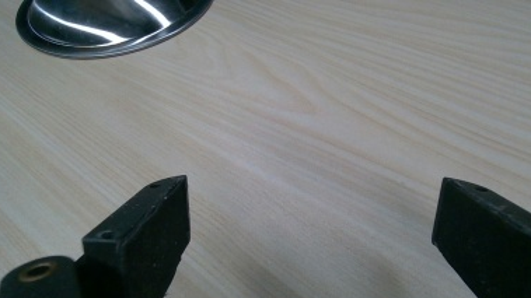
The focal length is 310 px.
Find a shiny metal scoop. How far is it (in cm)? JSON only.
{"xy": [72, 28], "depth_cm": 20.9}
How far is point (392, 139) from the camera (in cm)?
15.4
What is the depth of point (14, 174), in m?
0.151
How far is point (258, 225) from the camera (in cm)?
13.2
